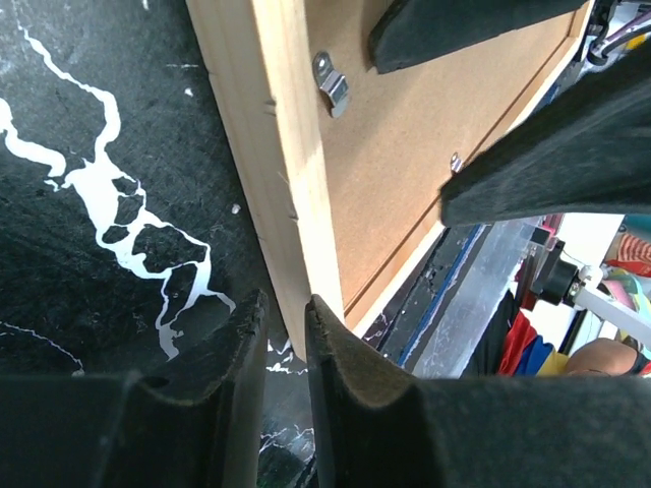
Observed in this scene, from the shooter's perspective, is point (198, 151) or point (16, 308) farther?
point (198, 151)

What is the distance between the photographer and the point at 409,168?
19.9cm

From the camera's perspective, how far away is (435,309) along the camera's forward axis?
1.341 feet

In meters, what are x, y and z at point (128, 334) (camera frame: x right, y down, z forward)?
(-0.053, 0.024, 0.114)

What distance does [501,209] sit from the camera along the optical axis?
10.1 cm

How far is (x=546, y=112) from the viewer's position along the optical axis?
0.284ft

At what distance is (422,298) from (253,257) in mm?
250

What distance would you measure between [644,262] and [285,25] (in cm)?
260.6

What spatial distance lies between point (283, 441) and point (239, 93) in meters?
0.200

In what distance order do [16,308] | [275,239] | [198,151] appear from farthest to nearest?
[275,239] → [198,151] → [16,308]

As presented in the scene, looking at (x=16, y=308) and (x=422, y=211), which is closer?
(x=16, y=308)

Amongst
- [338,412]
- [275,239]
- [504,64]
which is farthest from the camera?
[504,64]

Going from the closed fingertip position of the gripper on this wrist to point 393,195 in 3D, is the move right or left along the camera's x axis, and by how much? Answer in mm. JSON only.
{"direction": "right", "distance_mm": 44}

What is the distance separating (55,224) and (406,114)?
135 millimetres

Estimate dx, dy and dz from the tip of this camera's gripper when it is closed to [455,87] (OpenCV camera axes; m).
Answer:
(0.075, -0.092, 0.062)

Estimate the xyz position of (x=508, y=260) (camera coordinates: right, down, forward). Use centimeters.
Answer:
(28.5, 2.7, 71.3)

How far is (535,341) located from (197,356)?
1.280m

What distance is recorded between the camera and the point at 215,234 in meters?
0.127

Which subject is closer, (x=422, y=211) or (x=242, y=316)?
(x=242, y=316)

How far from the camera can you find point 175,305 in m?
0.125

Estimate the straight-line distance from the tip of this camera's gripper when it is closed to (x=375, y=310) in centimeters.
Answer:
7.6

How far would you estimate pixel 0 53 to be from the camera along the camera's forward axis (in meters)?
0.067

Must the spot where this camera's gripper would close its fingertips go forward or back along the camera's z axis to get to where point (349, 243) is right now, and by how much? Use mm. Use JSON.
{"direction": "forward", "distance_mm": 31}

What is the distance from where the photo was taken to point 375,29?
0.132 meters

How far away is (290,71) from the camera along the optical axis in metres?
0.096

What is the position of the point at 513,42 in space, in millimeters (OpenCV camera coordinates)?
(106, -115, 258)

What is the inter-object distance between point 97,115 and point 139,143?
0.46 inches
